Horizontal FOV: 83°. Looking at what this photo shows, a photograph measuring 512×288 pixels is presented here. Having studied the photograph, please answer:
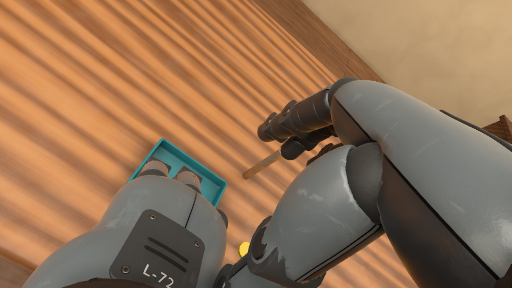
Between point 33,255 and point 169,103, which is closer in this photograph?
point 33,255

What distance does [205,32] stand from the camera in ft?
2.456

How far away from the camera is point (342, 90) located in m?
0.121

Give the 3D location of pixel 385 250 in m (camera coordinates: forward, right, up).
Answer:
(0.778, 0.346, -0.284)

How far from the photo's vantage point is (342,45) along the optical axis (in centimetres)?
307.3

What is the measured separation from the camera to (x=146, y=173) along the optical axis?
0.550 feet

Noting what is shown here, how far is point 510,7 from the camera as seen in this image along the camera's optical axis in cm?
246.9

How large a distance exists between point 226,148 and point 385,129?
1.807 ft

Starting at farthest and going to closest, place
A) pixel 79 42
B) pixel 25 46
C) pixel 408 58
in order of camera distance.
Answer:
pixel 408 58 > pixel 79 42 > pixel 25 46

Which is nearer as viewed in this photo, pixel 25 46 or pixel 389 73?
pixel 25 46

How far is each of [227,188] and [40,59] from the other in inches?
15.46

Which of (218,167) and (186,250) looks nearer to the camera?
(186,250)

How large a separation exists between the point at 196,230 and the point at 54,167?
392 mm

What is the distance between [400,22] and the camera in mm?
2821

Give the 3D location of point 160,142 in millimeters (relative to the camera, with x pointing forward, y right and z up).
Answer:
(514, -168, 3)

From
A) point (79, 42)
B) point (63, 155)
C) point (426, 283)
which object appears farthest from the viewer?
point (79, 42)

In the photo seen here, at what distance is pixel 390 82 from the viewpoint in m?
3.279

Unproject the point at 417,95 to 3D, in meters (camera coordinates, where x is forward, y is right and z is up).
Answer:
(3.283, 1.819, 0.546)

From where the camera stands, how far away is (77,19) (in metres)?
0.558

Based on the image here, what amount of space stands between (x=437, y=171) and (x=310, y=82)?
0.898 metres

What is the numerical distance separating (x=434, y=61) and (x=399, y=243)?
3.516 meters

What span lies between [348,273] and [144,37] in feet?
2.284

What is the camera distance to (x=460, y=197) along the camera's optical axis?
57 millimetres
